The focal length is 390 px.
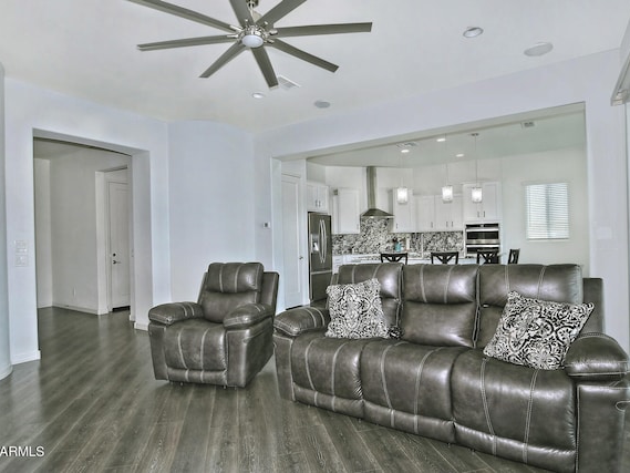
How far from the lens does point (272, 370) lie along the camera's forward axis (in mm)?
3695

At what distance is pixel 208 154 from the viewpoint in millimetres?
5698

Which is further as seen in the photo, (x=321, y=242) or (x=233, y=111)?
(x=321, y=242)

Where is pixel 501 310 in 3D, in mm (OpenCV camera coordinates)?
(1236, 493, 2612)

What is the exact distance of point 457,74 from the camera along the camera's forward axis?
4.09m

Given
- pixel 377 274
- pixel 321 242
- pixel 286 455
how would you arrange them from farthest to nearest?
pixel 321 242 > pixel 377 274 > pixel 286 455

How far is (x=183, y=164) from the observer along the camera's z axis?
5.62 m

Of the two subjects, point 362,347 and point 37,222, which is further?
point 37,222

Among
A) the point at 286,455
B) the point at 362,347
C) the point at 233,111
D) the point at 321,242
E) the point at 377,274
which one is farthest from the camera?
the point at 321,242

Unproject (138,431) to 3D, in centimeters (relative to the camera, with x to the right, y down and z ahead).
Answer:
(-113, 125, 253)

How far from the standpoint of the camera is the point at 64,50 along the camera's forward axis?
3457 mm

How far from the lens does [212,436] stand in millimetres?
2438

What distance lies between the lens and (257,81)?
165 inches

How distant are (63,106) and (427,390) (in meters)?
4.79

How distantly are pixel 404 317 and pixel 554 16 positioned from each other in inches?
102

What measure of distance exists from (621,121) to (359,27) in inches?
108

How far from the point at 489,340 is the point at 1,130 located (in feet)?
15.1

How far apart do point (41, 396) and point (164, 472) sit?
1779 millimetres

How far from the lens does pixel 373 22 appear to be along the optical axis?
10.1ft

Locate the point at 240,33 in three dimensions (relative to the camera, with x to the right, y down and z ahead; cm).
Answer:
(-48, -133, 258)

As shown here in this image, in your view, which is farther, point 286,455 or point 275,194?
point 275,194

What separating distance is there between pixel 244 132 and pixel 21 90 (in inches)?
110

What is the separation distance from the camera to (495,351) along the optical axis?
2314mm
